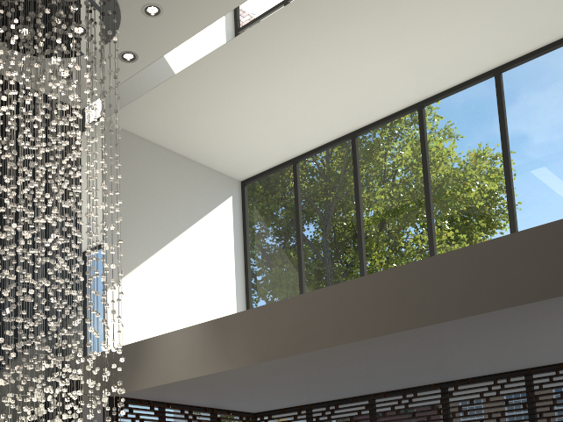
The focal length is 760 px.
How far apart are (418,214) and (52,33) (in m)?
4.13

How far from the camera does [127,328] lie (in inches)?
320

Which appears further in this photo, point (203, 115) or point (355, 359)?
point (203, 115)

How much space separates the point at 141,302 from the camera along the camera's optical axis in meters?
8.40

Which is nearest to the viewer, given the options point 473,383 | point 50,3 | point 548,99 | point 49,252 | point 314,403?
point 49,252

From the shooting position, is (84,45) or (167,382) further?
(84,45)

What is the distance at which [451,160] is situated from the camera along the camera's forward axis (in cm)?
855

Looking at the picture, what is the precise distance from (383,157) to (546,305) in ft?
13.7

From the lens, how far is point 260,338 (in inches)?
254

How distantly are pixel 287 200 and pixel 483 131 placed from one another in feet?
8.42

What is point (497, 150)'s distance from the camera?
824 centimetres

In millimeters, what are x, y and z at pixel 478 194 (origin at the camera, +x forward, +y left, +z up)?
(8220, -2002, 133)

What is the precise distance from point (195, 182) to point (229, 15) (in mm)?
2776

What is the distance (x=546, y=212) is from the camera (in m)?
7.70

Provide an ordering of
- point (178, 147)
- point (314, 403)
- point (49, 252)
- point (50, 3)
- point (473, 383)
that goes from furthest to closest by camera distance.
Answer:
point (178, 147) → point (314, 403) → point (473, 383) → point (50, 3) → point (49, 252)

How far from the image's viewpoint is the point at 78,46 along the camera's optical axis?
6993 mm

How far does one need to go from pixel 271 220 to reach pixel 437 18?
3.28 m

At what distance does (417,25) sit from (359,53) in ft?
2.00

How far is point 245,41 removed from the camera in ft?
25.5

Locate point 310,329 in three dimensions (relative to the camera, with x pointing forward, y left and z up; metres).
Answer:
(6.15, -0.25, -0.95)

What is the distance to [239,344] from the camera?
6598 millimetres

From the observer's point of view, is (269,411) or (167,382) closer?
(167,382)

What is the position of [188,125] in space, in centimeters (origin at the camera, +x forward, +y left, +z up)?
(906, 107, 95)
